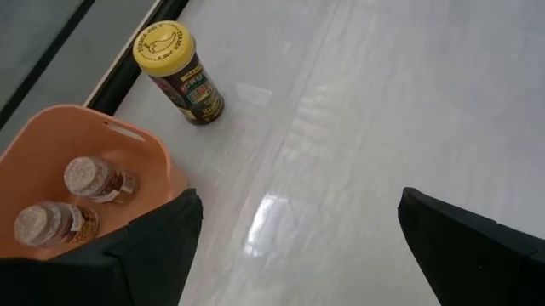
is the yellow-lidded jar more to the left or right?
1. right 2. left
2
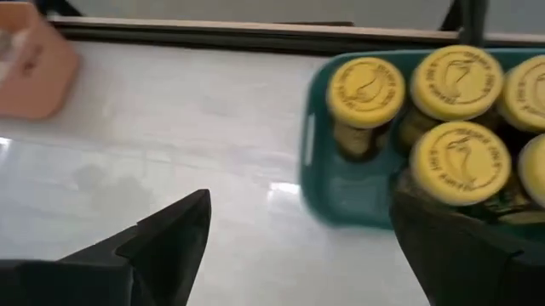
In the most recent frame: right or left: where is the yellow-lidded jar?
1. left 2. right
2
